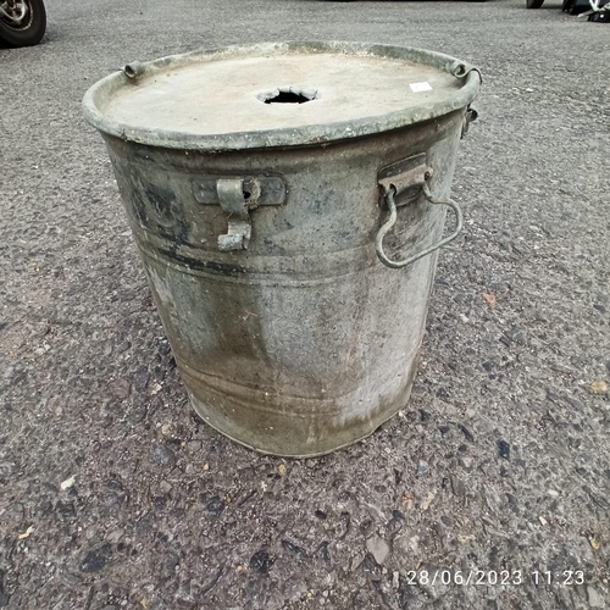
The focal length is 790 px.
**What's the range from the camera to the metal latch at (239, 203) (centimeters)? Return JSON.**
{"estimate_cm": 77.0}

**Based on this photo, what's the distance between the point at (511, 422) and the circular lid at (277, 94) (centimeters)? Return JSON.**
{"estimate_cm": 56.2}

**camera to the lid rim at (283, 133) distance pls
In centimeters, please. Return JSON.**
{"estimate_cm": 72.2}

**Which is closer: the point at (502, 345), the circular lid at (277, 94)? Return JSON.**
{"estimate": "circular lid at (277, 94)"}

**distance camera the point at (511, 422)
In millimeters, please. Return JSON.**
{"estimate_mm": 1123}

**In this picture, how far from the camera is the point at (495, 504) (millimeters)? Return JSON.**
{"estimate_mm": 1008}

